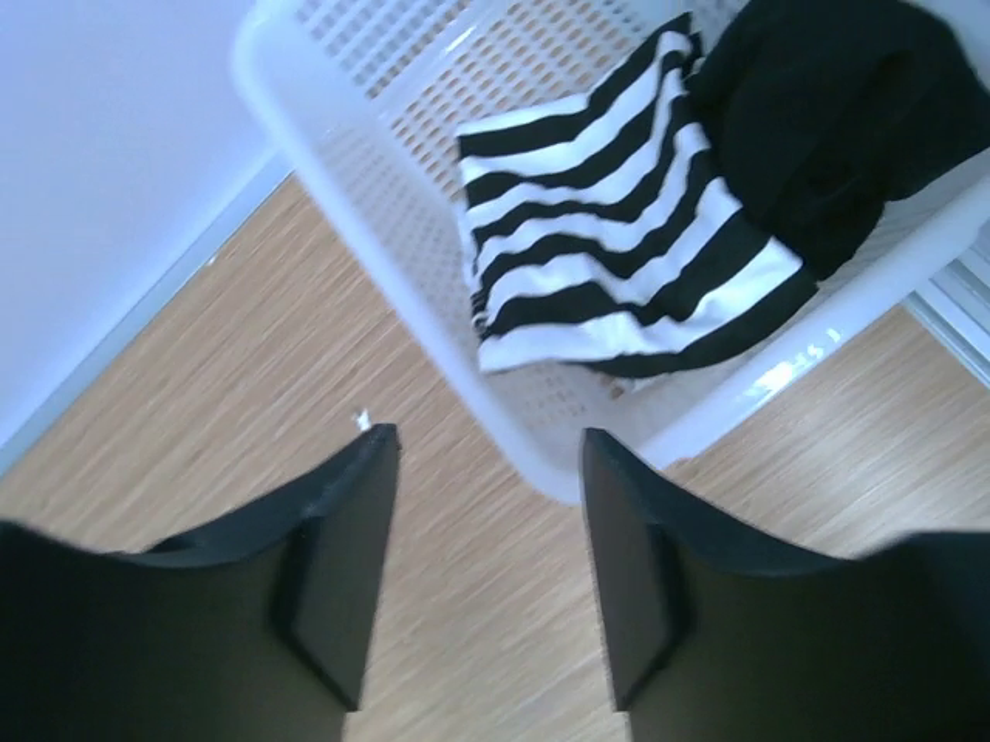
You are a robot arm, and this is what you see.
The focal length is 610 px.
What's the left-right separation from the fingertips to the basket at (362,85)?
9.0 cm left
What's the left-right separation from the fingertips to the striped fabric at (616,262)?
6.2 cm right
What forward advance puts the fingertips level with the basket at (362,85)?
33.0 cm
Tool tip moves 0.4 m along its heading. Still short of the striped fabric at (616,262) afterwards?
no
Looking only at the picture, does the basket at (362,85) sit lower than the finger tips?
no
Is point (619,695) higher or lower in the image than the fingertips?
lower
